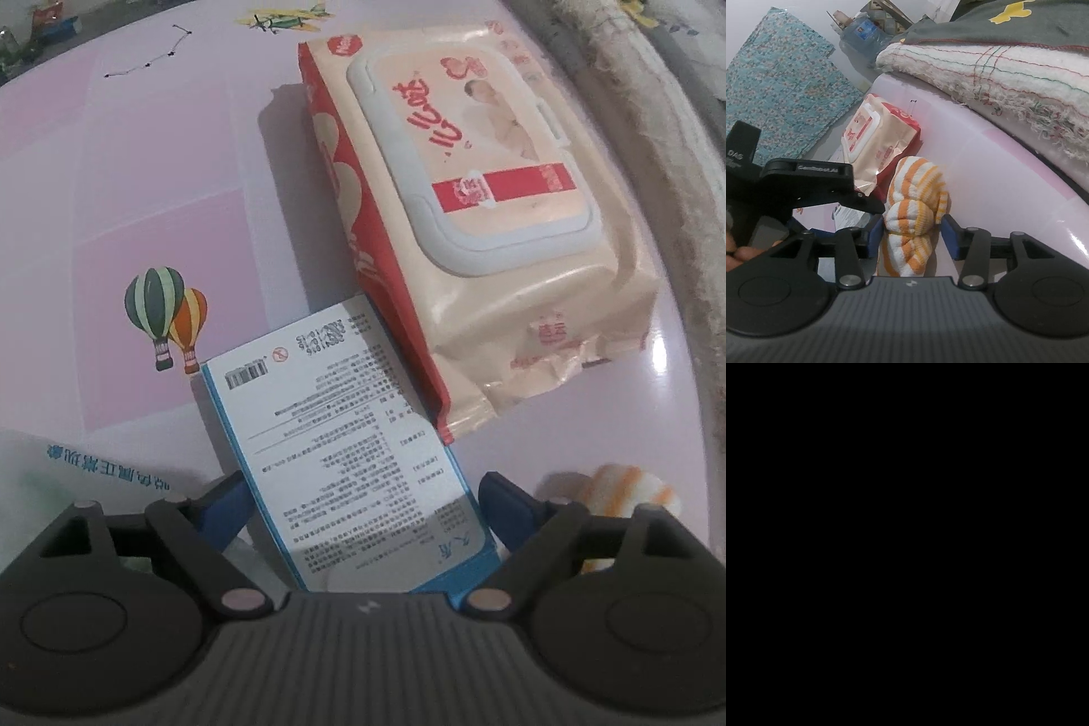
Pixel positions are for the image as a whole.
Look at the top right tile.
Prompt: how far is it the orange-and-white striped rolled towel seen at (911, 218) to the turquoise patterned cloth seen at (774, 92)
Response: ~70.3 in

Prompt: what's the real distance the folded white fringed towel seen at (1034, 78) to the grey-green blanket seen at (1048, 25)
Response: ~3.8 in

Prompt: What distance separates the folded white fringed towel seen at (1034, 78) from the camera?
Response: ~5.1 in

